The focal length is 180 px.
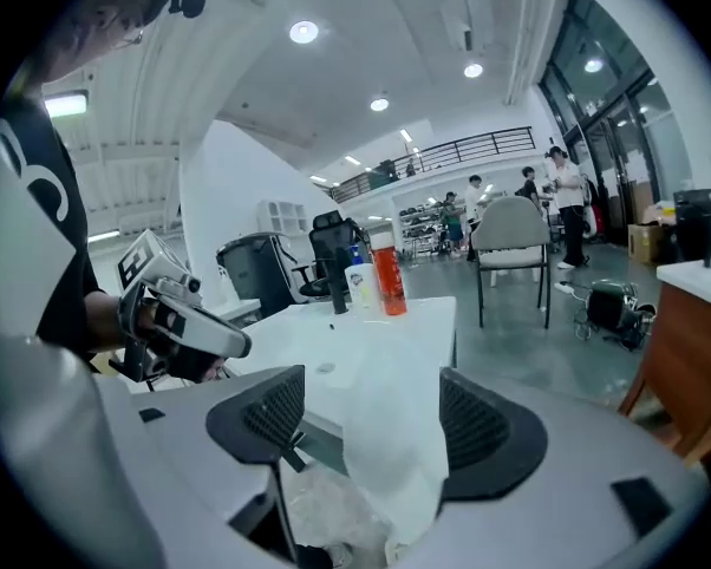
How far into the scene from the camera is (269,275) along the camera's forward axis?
1.65 metres

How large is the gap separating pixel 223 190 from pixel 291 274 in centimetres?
201.2

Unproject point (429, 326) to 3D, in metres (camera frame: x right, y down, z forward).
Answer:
(0.155, 0.090, 0.353)

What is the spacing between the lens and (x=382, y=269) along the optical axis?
17.53 inches

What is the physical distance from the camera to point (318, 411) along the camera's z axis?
19.9cm

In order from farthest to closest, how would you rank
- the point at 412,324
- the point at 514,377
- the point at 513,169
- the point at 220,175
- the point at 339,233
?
the point at 513,169 → the point at 220,175 → the point at 339,233 → the point at 514,377 → the point at 412,324

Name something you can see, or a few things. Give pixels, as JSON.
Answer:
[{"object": "hanging towel", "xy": [393, 452]}]

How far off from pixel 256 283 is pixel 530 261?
84.16 inches

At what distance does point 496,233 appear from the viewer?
803 millimetres

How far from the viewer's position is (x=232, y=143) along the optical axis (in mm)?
2353

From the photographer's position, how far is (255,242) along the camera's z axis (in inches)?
60.87

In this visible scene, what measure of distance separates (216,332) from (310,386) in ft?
0.57

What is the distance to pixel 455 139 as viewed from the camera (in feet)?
14.22

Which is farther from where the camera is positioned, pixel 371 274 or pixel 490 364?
pixel 490 364

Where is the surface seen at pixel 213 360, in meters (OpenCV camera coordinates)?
(-0.155, 0.083, 0.158)

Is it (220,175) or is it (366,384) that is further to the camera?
(220,175)

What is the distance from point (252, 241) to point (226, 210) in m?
1.49

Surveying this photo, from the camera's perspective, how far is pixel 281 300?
1737mm
